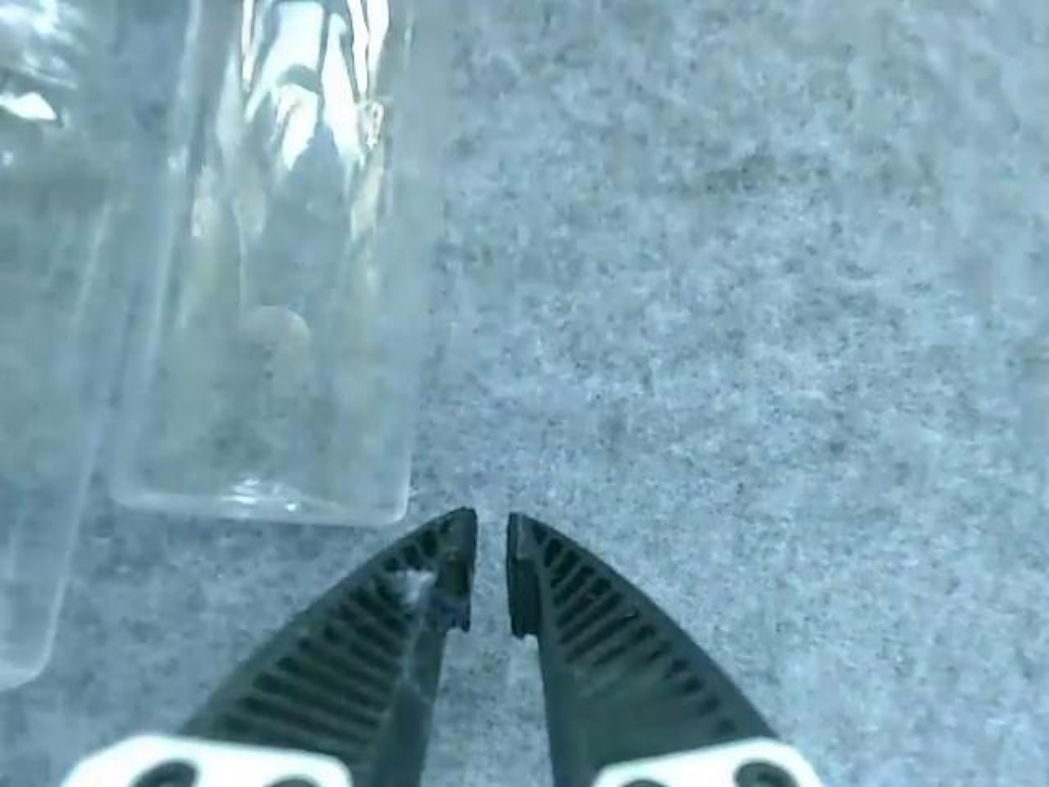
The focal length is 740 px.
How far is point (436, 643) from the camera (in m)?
0.101
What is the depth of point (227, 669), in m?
0.127
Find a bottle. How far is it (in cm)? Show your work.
Position in the image: (267, 409)
Edges: (160, 240), (427, 272)
Apparent size = √((427 - 160)² + (272 - 240)²) = 269 px
Physical size ≈ 4.8 cm
Distance = focal length · physical size / apparent size = 740 · 4.8 / 269 = 13.2 cm
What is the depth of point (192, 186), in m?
0.136
